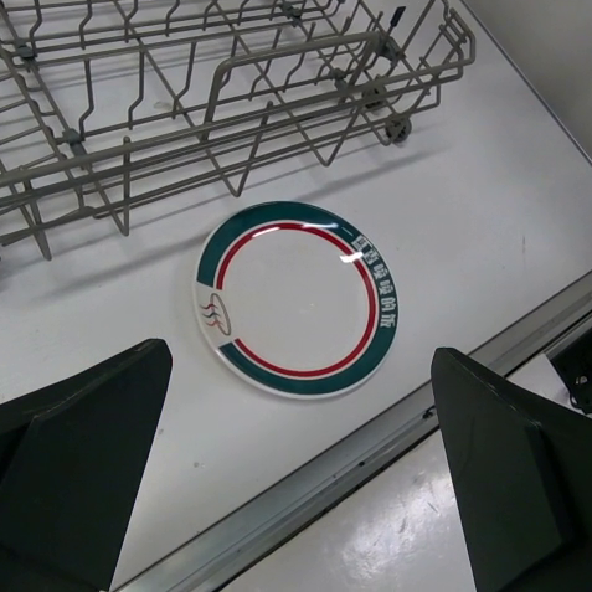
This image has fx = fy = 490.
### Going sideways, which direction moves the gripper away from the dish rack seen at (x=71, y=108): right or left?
Right.

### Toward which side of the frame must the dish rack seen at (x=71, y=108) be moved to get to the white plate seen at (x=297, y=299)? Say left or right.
Right.

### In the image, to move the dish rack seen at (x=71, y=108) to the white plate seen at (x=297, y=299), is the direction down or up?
Down.

